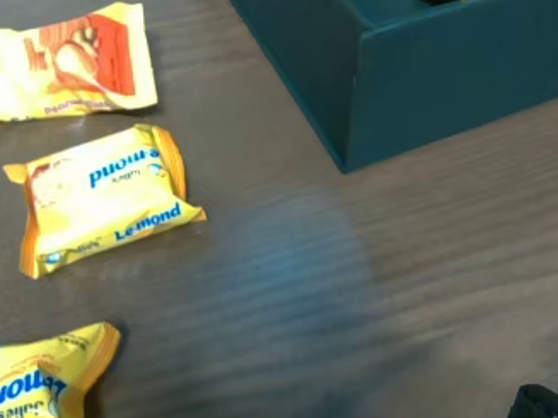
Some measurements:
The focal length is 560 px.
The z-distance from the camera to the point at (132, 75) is 27.8 cm.
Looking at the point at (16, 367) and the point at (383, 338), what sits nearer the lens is the point at (16, 367).
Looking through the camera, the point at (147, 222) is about 23.3 cm away.
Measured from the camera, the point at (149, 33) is 33.6 cm away.
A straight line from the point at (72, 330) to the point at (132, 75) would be 13.1 cm long.
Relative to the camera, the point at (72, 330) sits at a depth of 22.0 cm.
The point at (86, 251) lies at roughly 23.0 cm from the camera.
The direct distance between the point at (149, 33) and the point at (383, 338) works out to 23.1 cm.
